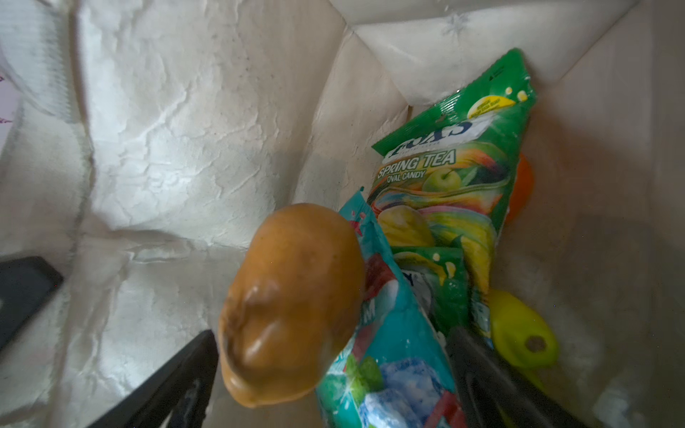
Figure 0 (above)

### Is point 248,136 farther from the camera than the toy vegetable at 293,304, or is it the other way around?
Point 248,136

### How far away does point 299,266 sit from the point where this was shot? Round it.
9 centimeters

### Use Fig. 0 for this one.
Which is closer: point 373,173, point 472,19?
Point 472,19

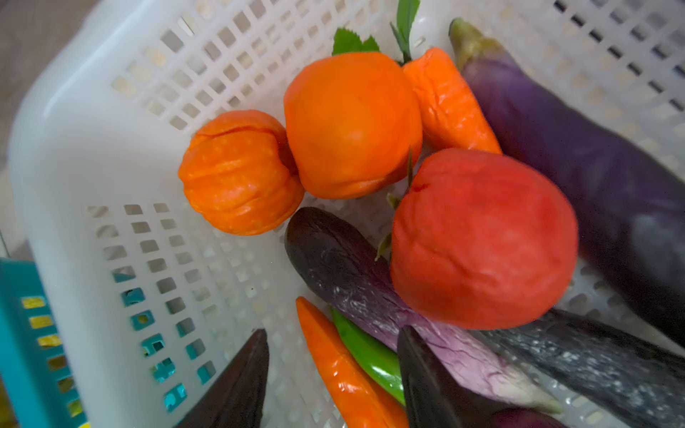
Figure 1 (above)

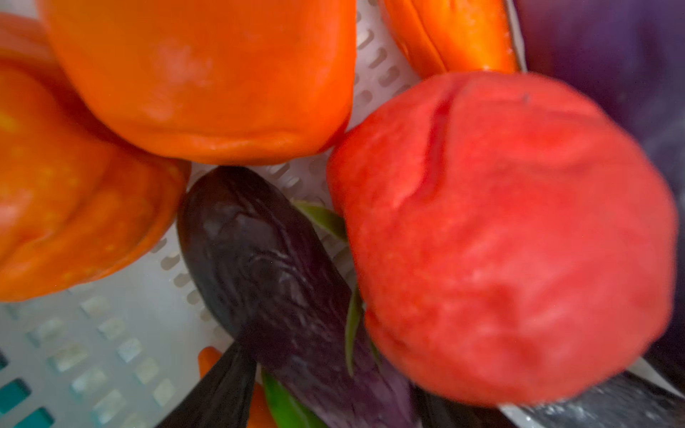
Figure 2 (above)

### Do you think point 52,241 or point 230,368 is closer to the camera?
Point 52,241

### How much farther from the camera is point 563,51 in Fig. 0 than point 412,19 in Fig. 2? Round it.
5 centimeters

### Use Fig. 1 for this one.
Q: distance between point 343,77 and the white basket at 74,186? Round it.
13 centimeters

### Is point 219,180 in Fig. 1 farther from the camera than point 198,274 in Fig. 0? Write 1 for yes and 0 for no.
0

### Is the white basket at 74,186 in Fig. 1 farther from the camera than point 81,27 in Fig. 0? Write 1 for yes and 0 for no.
1

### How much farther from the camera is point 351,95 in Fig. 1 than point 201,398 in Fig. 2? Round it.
4 centimeters

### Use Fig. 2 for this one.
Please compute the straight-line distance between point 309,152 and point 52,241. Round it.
6 centimeters

